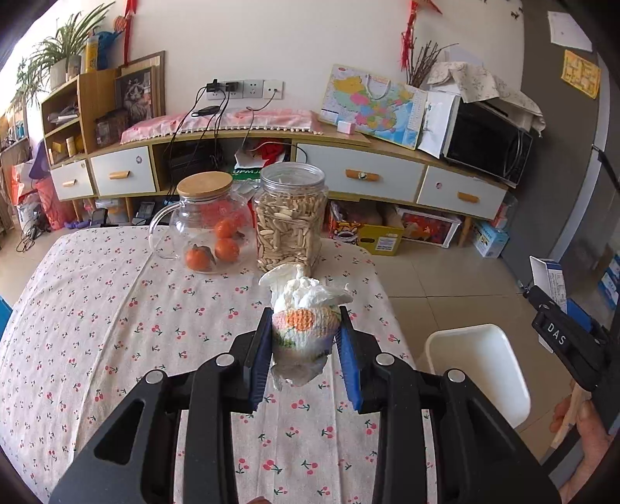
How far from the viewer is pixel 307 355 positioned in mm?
100

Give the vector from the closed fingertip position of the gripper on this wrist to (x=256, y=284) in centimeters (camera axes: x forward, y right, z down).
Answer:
(21.0, -7.0, 0.6)

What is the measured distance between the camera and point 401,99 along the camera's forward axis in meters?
0.772

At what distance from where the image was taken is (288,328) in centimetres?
10.1

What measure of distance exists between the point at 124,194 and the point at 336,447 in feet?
3.711

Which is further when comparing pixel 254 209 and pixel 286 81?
pixel 286 81

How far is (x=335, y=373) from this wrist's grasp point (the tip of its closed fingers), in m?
0.156

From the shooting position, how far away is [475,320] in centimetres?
70.1

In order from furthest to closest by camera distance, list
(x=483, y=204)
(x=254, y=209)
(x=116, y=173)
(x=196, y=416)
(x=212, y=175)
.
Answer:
(x=483, y=204), (x=116, y=173), (x=212, y=175), (x=254, y=209), (x=196, y=416)

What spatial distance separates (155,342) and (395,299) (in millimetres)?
718

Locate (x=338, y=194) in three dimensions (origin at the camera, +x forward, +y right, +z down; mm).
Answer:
(855, 122, -227)

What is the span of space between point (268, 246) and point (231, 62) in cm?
94.6

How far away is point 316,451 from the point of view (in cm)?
17.7

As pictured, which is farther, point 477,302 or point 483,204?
point 483,204

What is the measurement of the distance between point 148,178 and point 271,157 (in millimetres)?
505

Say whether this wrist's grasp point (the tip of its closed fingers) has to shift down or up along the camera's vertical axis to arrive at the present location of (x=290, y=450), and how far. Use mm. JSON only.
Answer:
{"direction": "down", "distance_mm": 155}

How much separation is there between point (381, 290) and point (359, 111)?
798mm

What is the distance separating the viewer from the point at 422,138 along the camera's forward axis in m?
0.805

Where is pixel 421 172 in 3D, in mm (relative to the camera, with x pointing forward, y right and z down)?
(782, 438, -316)

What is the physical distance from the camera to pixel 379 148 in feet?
2.502

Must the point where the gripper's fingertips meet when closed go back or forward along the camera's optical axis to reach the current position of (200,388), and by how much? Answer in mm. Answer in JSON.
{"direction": "back", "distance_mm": 71}

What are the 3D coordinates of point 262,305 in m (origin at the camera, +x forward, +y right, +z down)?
(0.315, -0.058, 0.066)

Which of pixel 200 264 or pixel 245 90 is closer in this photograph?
pixel 200 264

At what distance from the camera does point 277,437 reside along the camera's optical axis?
0.186 metres

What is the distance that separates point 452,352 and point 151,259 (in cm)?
59.9

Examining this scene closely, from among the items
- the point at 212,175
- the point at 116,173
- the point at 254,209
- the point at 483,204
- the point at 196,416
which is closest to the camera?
the point at 196,416

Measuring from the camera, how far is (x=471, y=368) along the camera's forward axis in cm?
41.3
